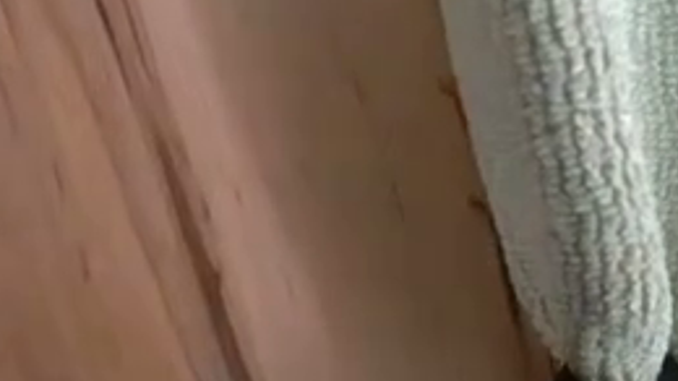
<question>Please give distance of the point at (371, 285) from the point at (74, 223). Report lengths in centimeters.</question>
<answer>3.0 cm</answer>
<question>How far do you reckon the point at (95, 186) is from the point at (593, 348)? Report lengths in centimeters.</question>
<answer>5.6 cm</answer>
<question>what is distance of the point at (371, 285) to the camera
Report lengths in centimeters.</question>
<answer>9.5 cm</answer>
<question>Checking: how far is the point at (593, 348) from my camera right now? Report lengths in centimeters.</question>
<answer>9.3 cm</answer>
